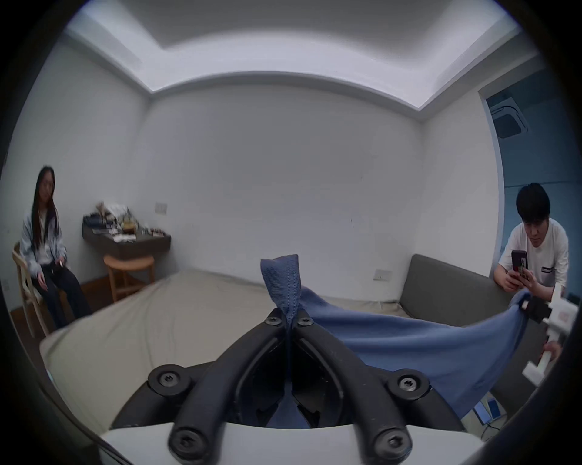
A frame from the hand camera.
The z-distance from the camera to pixel (176, 121) is 1.35 metres.
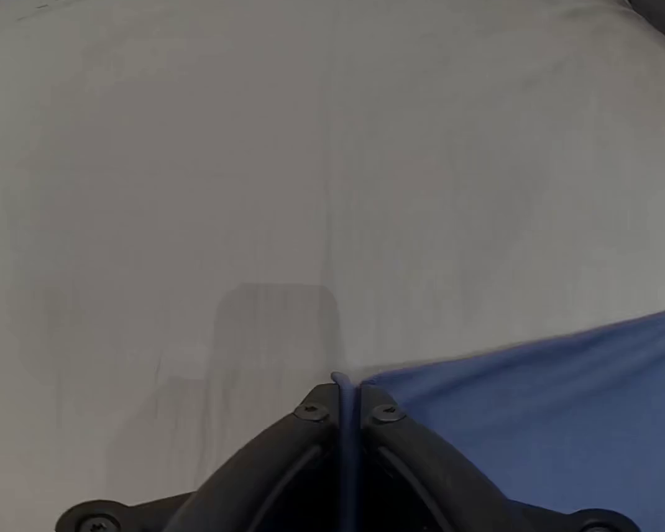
The z-distance from the camera to pixel (49, 253) is 0.15 metres.
